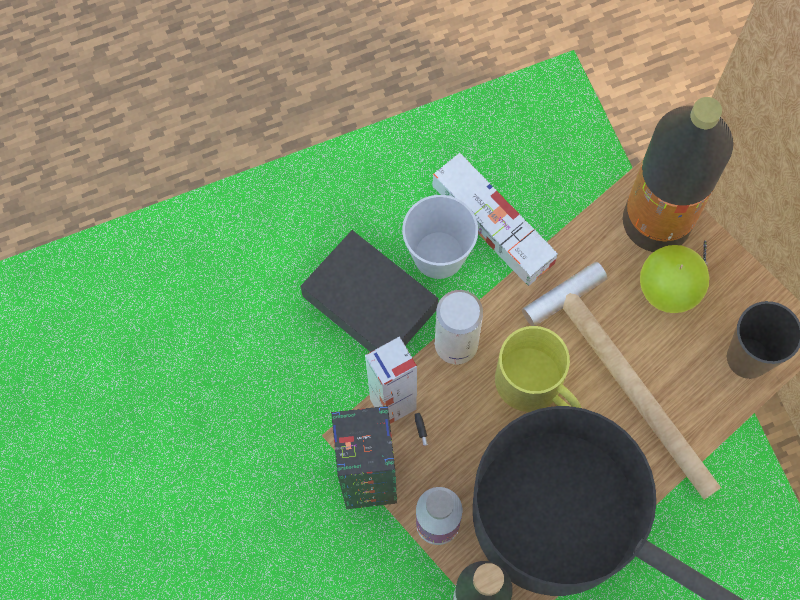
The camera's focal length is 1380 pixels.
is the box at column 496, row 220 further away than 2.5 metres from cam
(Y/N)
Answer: N
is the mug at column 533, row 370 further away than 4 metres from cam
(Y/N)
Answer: N
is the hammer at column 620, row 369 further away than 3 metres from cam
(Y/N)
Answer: N
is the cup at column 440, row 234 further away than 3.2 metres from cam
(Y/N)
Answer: N
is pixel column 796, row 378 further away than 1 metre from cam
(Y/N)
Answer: Y
